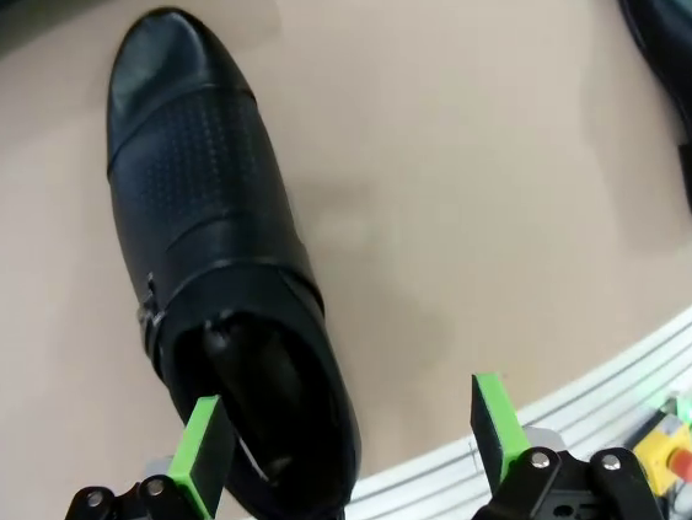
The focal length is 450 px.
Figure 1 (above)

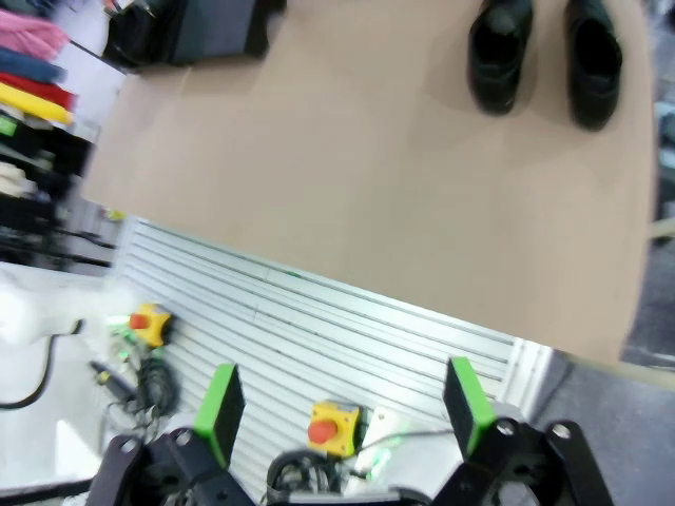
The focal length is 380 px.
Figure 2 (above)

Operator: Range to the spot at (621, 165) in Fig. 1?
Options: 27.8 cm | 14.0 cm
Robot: 27.8 cm
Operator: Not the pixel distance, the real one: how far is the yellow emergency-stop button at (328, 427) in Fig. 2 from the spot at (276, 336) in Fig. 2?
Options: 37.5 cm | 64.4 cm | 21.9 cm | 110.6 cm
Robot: 21.9 cm
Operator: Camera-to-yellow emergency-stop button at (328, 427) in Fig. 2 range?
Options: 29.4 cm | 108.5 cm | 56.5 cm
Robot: 56.5 cm
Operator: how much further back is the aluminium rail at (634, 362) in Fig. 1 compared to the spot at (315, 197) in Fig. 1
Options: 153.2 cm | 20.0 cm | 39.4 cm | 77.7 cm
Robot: 20.0 cm
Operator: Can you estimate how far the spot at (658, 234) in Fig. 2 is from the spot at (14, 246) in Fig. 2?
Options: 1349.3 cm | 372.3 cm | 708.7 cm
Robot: 372.3 cm
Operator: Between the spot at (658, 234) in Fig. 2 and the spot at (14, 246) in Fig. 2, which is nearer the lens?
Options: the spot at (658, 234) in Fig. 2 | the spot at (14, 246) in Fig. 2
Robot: the spot at (658, 234) in Fig. 2
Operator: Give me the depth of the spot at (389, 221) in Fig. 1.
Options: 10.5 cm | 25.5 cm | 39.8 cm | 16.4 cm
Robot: 25.5 cm
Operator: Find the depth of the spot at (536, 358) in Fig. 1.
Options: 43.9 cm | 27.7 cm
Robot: 27.7 cm
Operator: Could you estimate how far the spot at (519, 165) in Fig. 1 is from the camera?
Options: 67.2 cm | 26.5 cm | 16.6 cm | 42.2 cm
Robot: 26.5 cm
